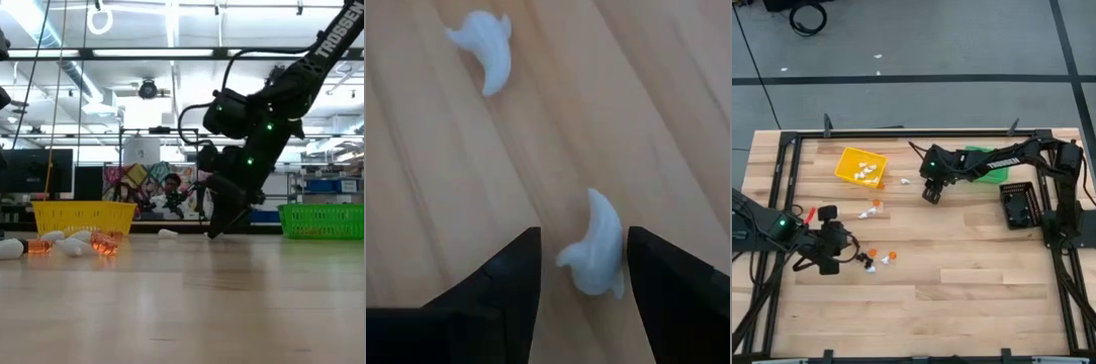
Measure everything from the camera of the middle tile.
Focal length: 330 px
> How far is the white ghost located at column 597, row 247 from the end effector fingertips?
The distance separating the white ghost located at column 597, row 247 from the fingertips is 8mm.
